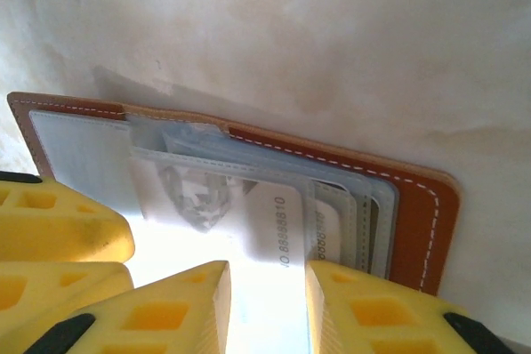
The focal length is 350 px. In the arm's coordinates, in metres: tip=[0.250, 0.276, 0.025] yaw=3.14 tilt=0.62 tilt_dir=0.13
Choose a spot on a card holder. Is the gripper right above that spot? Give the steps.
Card holder: pixel (429, 193)
Going straight down, the gripper lands at: (275, 270)
Error right in the image ≈ 0.031 m
Error up in the image ≈ 0.033 m
Image right, in the arm's axes = (cos(yaw), sin(yaw)) = (cos(3.14), sin(3.14)) = (-1.000, 0.002)
Image up, in the arm's axes = (-sin(yaw), cos(yaw)) = (-0.002, -1.000)
Move = error right × image right + error up × image up = 0.031 × (-1.000, 0.002) + 0.033 × (-0.002, -1.000) = (-0.031, -0.033) m
New position = tip + move = (0.250, 0.276) + (-0.031, -0.033) = (0.219, 0.243) m
Distance to move = √((-0.031)² + (-0.033)²) = 0.045 m
Lined up (within 0.02 m)? 0.045 ≥ 0.02, so no
